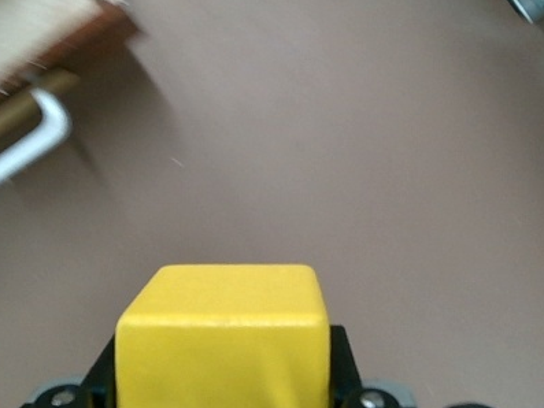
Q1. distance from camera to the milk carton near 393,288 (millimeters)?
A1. not in the image

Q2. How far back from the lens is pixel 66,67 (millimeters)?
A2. 375 millimetres

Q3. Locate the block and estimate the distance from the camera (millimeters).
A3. 222,371, 133 millimetres

